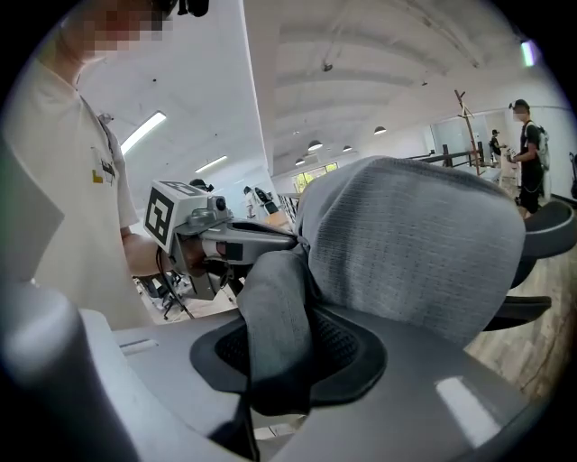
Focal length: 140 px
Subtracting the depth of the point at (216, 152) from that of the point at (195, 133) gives -153 cm.
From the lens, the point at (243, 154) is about 547 cm away.
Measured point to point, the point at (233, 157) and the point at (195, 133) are 233 cm apart.
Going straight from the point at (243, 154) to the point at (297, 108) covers 301 cm.
